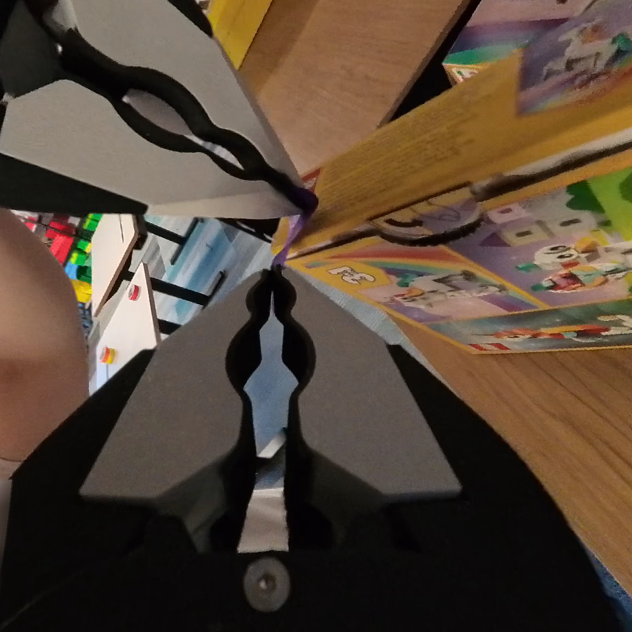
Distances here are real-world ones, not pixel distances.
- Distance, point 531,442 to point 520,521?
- Roughly 236 mm in a straight line.
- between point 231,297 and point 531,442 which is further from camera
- Point 531,442, I'd say.
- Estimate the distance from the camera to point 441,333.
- Roughly 260 mm from the viewpoint.
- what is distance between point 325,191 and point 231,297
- Approximately 76 mm.
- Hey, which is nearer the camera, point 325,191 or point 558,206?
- Point 558,206 is closer.
